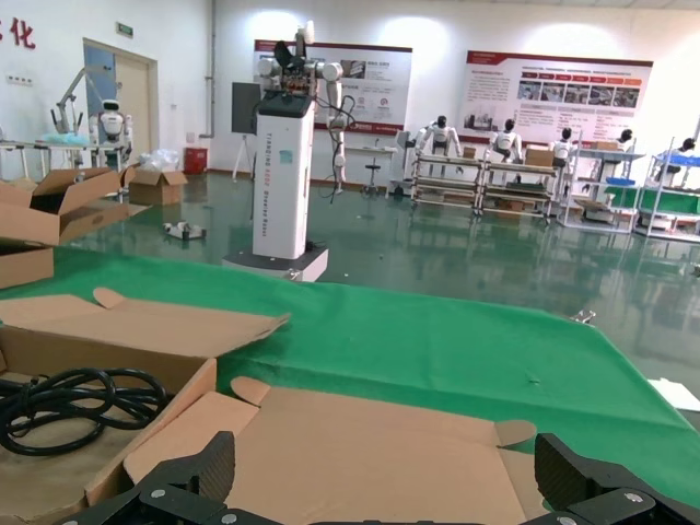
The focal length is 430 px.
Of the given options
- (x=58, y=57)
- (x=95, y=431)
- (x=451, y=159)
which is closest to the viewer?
(x=95, y=431)

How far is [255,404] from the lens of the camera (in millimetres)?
438

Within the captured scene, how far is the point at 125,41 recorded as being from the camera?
5.57m

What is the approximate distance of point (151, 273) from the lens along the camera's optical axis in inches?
31.16

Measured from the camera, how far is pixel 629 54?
5.90 meters

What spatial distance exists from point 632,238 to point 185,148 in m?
6.64

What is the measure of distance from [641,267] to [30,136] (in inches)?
265.30

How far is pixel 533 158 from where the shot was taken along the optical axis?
600.1 centimetres

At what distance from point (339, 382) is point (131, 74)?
6.71 m

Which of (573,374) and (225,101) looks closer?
(573,374)

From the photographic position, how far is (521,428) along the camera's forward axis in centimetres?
43.4

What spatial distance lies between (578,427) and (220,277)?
0.62 meters

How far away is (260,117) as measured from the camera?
241.1 cm

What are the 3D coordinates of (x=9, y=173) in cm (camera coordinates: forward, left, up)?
(421.6, 341.5, 91.4)

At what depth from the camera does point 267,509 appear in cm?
31.1

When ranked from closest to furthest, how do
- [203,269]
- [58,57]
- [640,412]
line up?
[640,412]
[203,269]
[58,57]

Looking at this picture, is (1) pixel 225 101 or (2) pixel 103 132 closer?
(2) pixel 103 132

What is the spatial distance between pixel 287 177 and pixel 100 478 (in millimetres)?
2327

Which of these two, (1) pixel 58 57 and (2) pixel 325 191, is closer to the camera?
(1) pixel 58 57

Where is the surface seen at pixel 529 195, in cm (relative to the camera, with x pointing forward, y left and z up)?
(604.2, -251.1, 98.9)

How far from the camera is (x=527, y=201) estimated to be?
6155 millimetres

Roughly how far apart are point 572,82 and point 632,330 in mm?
4629

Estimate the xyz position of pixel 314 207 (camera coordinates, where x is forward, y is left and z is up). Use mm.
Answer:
(5744, 507, 773)
